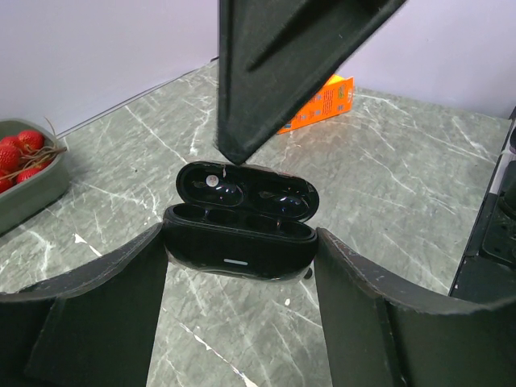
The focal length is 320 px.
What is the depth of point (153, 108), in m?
0.697
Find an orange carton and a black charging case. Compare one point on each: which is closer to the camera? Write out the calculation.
Orange carton: at (332, 101), depth ≈ 58.0 cm
Black charging case: at (237, 226), depth ≈ 13.0 cm
Comparison: 13.0 < 58.0
Answer: black charging case
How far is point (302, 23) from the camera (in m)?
0.103
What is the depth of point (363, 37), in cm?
10.1
